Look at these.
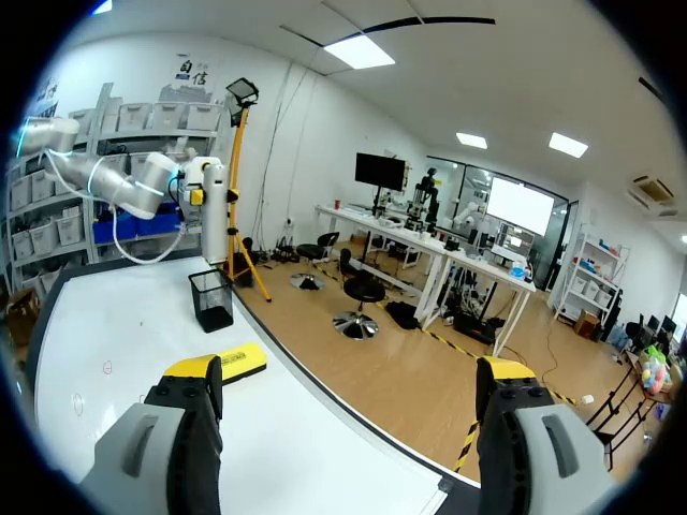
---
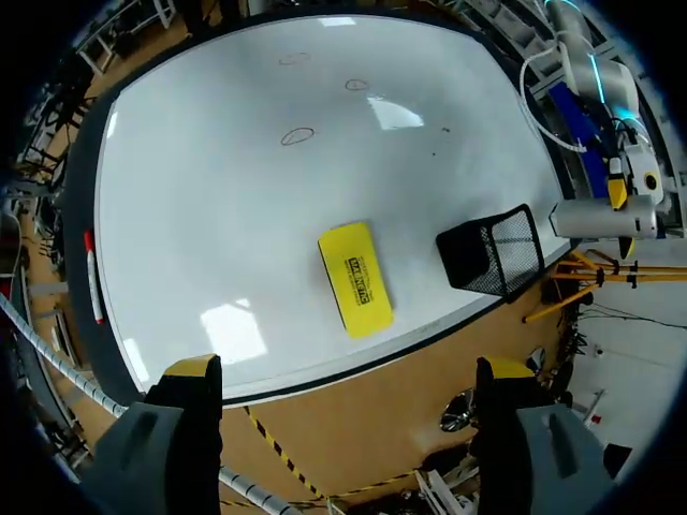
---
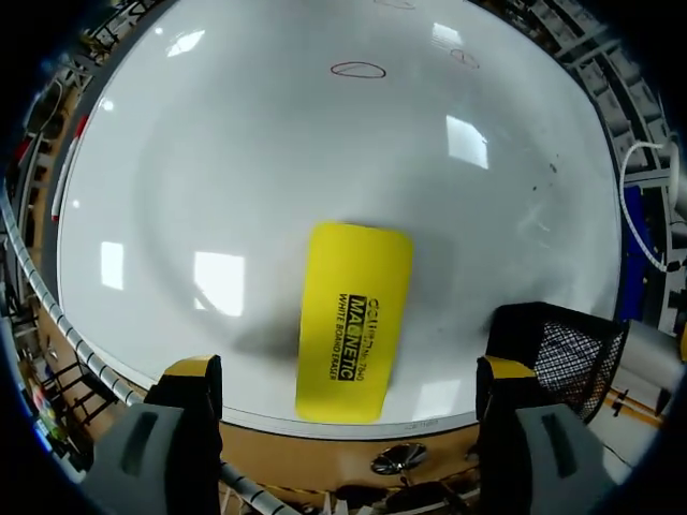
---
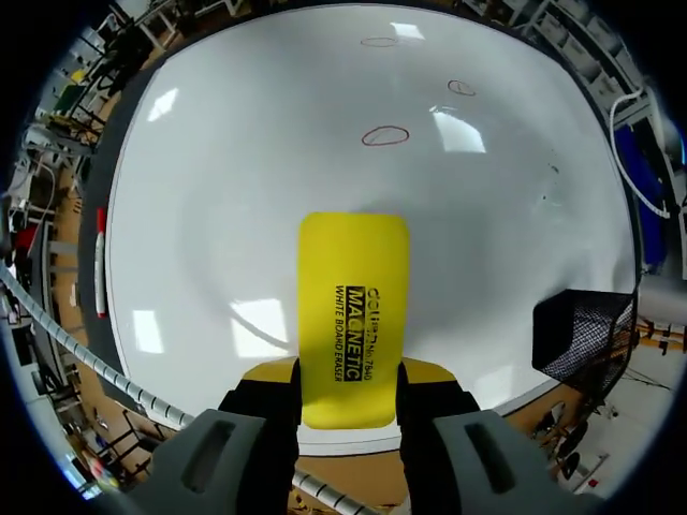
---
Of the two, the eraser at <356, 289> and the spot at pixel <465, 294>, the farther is the spot at pixel <465, 294>.
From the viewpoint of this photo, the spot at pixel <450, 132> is 0.5 feet away.
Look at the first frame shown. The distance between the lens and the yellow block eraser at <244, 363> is 1.0 feet.
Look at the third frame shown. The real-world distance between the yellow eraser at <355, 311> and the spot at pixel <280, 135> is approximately 0.4 feet.
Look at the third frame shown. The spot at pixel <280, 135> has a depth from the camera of 0.4 feet.
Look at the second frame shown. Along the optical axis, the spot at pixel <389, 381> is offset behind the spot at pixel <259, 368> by 2.8 feet.
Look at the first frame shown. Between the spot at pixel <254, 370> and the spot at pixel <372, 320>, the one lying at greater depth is the spot at pixel <372, 320>.
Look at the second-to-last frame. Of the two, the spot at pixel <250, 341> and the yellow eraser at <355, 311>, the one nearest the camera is the yellow eraser at <355, 311>.
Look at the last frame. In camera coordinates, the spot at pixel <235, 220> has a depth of 0.5 feet.
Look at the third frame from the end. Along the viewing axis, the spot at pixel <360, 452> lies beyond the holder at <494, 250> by 2.9 feet.
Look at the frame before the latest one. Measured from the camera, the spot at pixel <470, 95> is 0.4 feet away.
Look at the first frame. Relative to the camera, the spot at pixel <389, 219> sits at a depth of 7.8 feet.
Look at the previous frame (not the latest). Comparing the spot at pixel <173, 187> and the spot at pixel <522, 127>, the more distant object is the spot at pixel <522, 127>.
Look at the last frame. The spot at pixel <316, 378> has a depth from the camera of 0.3 feet.
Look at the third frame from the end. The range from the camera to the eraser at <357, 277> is 0.7 feet.
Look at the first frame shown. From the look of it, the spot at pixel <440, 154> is 16.7 feet from the camera.
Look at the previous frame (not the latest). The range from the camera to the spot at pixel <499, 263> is 0.5 feet.
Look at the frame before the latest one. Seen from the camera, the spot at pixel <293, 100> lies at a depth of 0.4 feet.
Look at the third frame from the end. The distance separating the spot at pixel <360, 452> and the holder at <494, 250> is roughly 4.8 feet.
